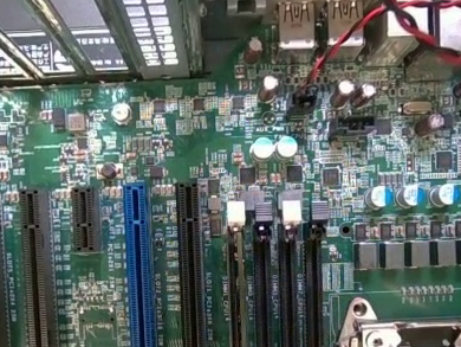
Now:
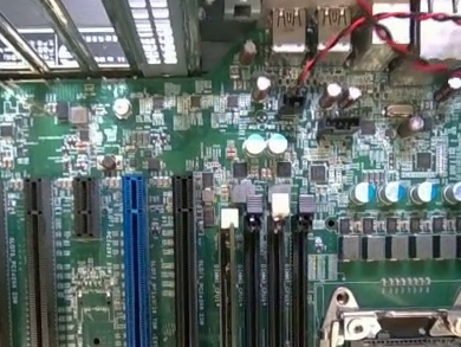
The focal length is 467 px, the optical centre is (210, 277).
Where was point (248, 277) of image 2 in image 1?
[259, 289]
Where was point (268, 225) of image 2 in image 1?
[279, 234]
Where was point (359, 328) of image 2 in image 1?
[379, 341]
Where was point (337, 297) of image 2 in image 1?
[354, 308]
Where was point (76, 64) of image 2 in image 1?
[72, 68]
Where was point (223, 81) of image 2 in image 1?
[228, 81]
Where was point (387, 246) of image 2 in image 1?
[406, 253]
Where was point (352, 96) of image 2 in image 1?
[366, 94]
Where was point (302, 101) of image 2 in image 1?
[312, 100]
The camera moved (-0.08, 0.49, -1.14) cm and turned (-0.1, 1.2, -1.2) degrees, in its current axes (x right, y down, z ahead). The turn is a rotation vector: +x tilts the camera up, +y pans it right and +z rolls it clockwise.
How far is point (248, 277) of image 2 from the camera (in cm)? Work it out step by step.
Match in image 1: (259, 289)
Lens distortion: small
Corrected for the turn = (259, 289) rotated by (0.1, -1.2, 1.2) degrees = (249, 289)
Shift in y = 289 - 277 = 12 px
Pixels from centre = 289 - 277 = 12 px
Depth = (focal length * move down - pixels from centre * move ahead) / shift = (467 * 0.49 - 12 * (-1.14)) / 12 = (228.83 - (-13.68)) / 12 = 242.51 / 12 = 20.2 cm
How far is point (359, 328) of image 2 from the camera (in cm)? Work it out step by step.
Match in image 1: (379, 341)
Lens distortion: small
Corrected for the turn = (379, 341) rotated by (0.1, -1.2, 1.2) degrees = (367, 343)
Shift in y = 343 - 328 = 15 px
Pixels from centre = 343 - 277 = 66 px
Depth = (focal length * move down - pixels from centre * move ahead) / shift = (467 * 0.49 - 66 * (-1.14)) / 15 = (228.83 - (-75.24)) / 15 = 304.07 / 15 = 20.3 cm
